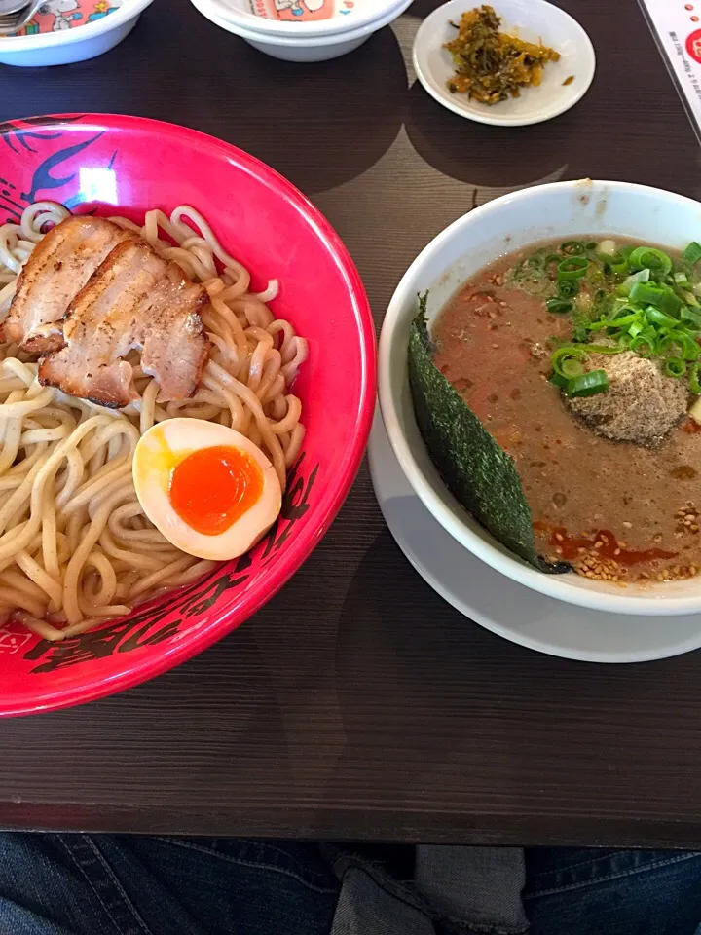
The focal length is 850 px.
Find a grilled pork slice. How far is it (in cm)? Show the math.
Location: (129, 323)
Endpoints: (64, 392), (187, 279)
Span in the image = √((187 − 64)² + (392 − 279)²) = 167 px
Actual span ≈ 6.4 cm
Distance from the camera = focal length × actual span ÷ span in the image = 850 × 6.4 ÷ 167 = 32.6 cm
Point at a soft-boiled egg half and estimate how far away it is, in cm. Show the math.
Location: (204, 487)
Endpoints: (142, 436), (263, 534)
Span in the image = √((263 − 142)² + (534 − 436)²) = 156 px
Actual span ≈ 5.6 cm
Distance from the camera = focal length × actual span ÷ span in the image = 850 × 5.6 ÷ 156 = 30.5 cm
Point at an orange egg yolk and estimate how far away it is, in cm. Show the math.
Location: (215, 488)
Endpoints: (176, 512), (257, 462)
Span in the image = √((257 − 176)² + (512 − 462)²) = 95 px
Actual span ≈ 3.5 cm
Distance from the camera = focal length × actual span ÷ span in the image = 850 × 3.5 ÷ 95 = 31.3 cm
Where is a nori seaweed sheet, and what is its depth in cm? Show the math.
Location: (469, 452)
Endpoints: (419, 298), (543, 571)
Span in the image = √((543 − 419)² + (571 − 298)²) = 300 px
Actual span ≈ 9.4 cm
Distance from the camera = focal length × actual span ÷ span in the image = 850 × 9.4 ÷ 300 = 26.6 cm
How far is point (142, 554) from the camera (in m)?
0.315
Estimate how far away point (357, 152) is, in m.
0.419
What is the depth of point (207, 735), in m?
0.294
